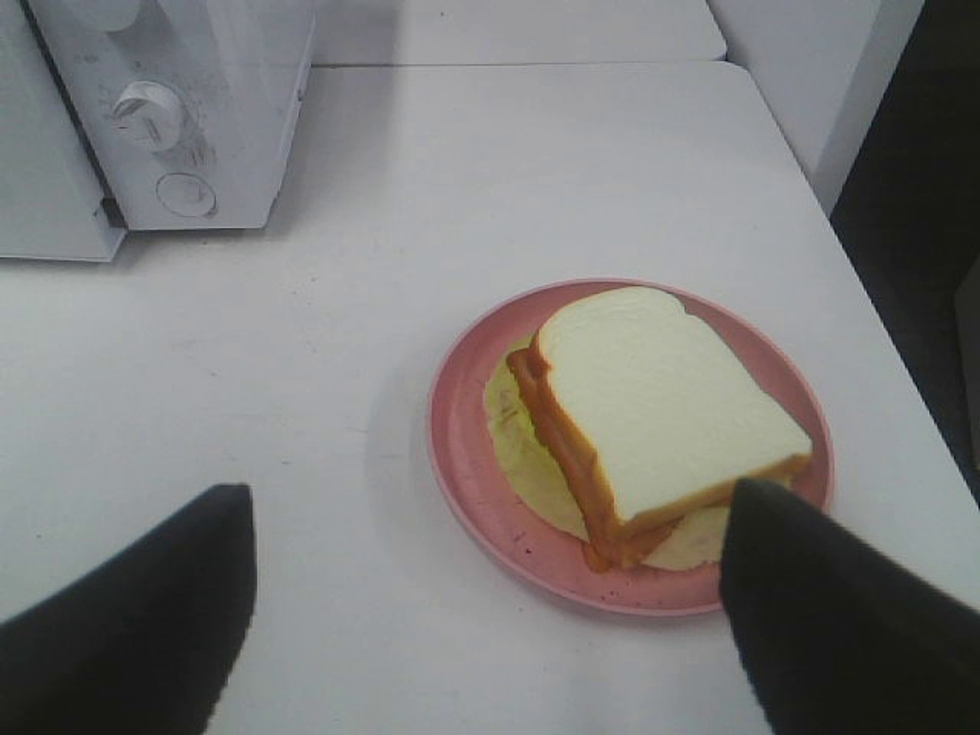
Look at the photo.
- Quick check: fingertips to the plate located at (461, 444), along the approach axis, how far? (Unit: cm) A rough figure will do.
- 26 cm
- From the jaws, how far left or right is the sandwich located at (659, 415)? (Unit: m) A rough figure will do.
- 0.09 m to the right
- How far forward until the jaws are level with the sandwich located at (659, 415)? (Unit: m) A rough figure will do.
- 0.23 m
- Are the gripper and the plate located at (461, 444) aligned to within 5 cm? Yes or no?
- No
